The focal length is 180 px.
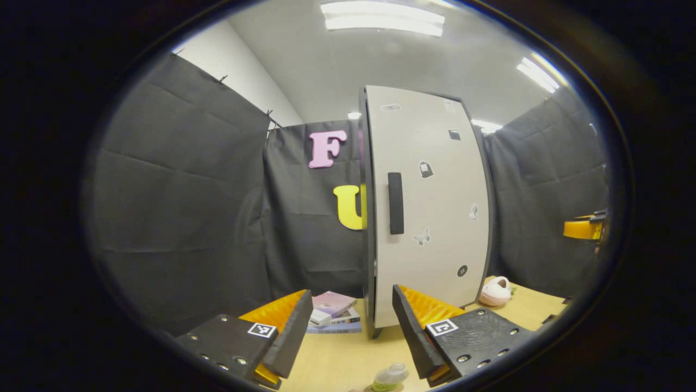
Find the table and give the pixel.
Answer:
[331, 365]

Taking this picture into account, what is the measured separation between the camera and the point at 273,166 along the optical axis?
1155 millimetres

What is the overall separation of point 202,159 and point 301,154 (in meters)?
0.726

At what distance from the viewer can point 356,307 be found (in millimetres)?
628

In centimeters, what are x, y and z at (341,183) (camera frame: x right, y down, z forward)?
(-3.9, -10.2, 114.2)

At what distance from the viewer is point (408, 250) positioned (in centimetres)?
38.2

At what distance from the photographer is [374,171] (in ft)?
1.366

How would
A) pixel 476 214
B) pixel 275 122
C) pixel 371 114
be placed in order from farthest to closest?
pixel 275 122, pixel 371 114, pixel 476 214

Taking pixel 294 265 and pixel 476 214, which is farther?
pixel 294 265

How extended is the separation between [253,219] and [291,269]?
1.438 ft

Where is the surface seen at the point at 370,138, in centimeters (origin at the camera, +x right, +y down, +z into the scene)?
(6.0, -18.0, 44.1)

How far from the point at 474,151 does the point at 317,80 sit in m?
2.530

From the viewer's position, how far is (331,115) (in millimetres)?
2983

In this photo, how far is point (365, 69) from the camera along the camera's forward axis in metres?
1.749

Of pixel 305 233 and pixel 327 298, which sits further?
pixel 305 233

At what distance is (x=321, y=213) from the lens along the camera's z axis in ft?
3.543

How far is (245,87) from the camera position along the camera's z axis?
1.253m

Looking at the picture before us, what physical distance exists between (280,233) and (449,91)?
307.3 cm
